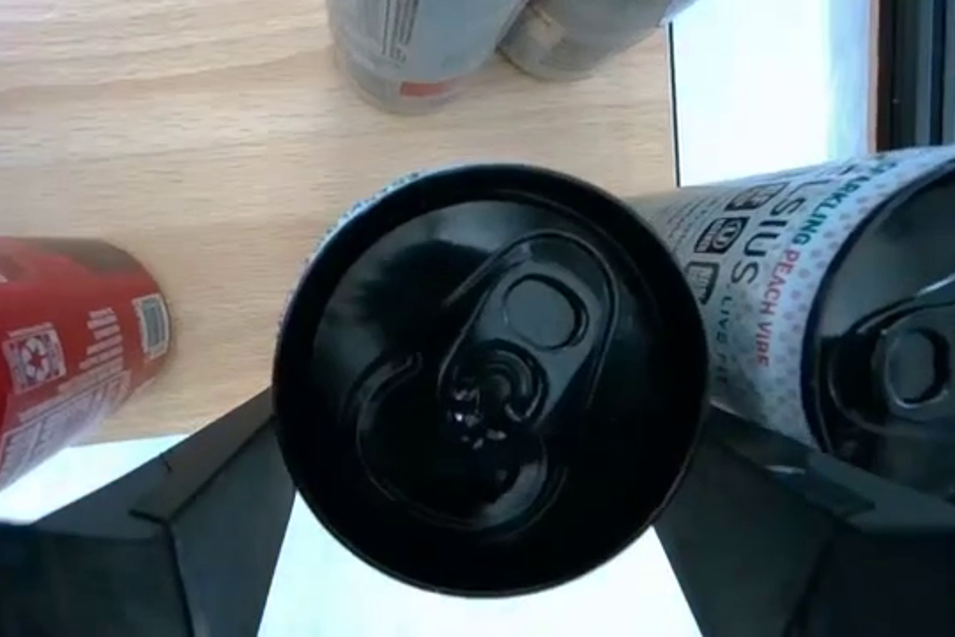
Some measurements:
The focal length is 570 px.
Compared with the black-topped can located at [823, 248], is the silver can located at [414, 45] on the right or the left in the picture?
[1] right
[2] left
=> [2]
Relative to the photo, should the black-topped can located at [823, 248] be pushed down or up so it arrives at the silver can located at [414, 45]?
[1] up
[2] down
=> [1]
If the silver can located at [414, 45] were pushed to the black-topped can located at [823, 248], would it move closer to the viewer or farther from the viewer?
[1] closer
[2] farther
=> [1]
